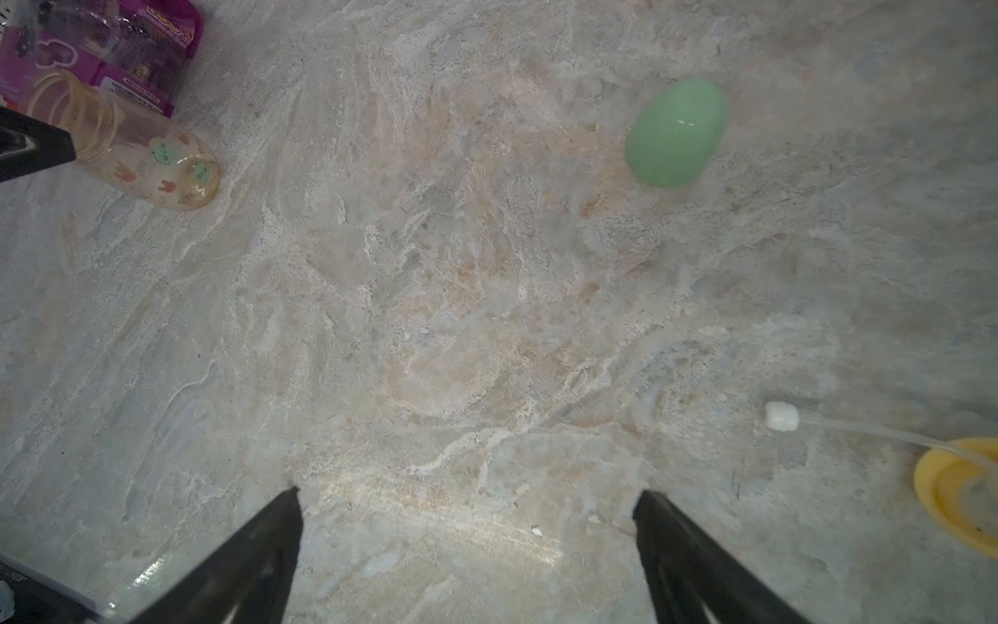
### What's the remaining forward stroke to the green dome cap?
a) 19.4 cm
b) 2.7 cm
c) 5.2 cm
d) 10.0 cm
a

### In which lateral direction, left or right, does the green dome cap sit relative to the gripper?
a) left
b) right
b

